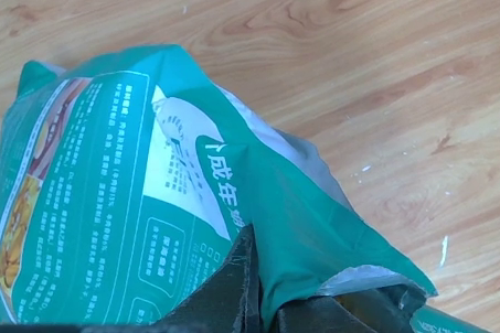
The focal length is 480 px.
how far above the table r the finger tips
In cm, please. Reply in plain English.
The drop is 28.7 centimetres.

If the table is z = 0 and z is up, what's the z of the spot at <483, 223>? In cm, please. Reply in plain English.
It's 0.0 centimetres up.

